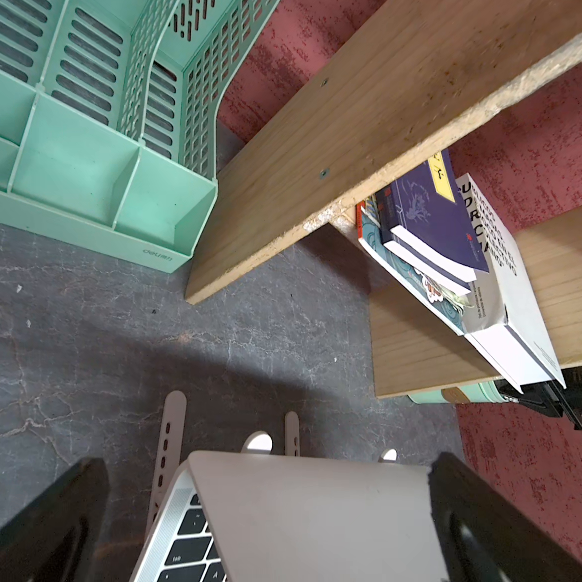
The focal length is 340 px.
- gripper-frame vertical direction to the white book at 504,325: down
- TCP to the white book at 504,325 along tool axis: 0.204 m
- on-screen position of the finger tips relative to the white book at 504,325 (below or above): below
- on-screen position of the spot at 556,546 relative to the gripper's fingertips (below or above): below
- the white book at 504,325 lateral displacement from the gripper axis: 0.226 m right
